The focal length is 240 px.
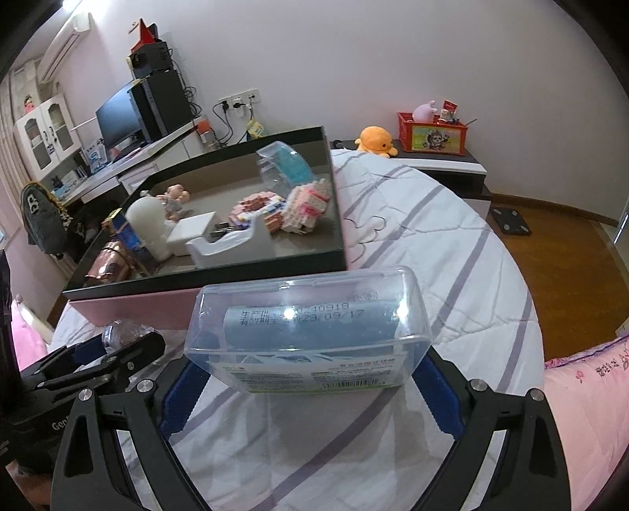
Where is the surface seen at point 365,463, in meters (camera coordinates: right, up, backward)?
(0.028, -0.097, -0.090)

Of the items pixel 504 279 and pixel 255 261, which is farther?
pixel 504 279

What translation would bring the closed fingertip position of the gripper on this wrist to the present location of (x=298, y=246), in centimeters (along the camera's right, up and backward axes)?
(-1.1, 5.6, -7.0)

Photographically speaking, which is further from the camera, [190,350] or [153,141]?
[153,141]

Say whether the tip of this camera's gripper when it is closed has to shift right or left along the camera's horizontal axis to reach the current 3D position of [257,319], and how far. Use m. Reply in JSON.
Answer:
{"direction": "left", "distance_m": 0.019}

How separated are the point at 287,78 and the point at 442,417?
1.399 metres

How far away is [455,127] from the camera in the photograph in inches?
32.80

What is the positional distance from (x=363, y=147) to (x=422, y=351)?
108.5 cm

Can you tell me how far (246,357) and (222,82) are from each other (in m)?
1.491

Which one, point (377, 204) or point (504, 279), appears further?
point (377, 204)

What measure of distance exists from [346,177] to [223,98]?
130.1cm

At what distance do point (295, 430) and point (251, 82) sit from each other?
1449mm

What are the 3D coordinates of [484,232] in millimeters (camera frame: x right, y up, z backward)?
(158, 33, -177)

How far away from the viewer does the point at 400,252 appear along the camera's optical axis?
178 millimetres

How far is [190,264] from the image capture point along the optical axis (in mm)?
212

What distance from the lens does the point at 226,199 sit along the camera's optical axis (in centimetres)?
28.7

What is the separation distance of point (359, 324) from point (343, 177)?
23.5 centimetres

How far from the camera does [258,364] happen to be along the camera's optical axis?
0.272 ft

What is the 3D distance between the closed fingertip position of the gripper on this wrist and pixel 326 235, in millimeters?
97

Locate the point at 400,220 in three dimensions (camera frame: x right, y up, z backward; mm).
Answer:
(81, 43, -203)

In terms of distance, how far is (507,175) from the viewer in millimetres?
1092

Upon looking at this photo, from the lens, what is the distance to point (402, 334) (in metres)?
0.071

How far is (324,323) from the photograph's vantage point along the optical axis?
0.077m

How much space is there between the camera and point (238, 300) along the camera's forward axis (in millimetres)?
88

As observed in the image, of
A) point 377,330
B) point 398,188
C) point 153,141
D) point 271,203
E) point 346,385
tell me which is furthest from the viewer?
point 153,141

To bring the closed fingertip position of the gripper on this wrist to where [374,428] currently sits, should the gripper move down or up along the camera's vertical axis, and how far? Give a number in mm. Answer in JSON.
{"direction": "down", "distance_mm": 45}

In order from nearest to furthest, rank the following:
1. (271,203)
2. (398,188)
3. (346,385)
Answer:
(346,385)
(271,203)
(398,188)
